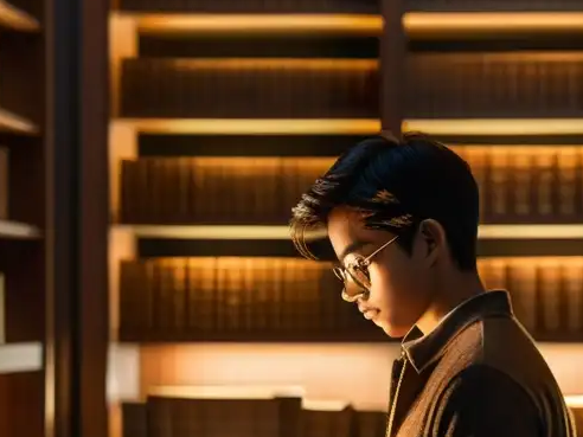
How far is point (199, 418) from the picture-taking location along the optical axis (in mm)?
3392

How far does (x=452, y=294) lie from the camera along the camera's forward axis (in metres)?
1.61

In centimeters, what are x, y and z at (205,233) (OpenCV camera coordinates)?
(-23, 4, 366)

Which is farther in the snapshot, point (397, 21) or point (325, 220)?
point (397, 21)

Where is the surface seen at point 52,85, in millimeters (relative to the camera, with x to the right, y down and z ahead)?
(-592, -328, 3424)

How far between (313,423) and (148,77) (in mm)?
983

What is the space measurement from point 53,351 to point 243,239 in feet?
2.10

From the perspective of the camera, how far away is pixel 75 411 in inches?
144

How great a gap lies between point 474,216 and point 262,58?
2201 millimetres

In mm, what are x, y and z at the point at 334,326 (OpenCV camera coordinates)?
(109, 273, 3399)

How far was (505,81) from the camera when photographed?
341 cm

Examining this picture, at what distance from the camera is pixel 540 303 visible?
3363 mm

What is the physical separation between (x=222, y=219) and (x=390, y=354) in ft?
1.95

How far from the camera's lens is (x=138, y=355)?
371cm

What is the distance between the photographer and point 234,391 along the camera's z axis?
3627 mm

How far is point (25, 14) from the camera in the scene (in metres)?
3.30

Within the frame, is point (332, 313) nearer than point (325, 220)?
No

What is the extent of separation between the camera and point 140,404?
134 inches

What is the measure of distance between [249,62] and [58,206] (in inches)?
25.6

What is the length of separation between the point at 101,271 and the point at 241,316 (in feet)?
1.21
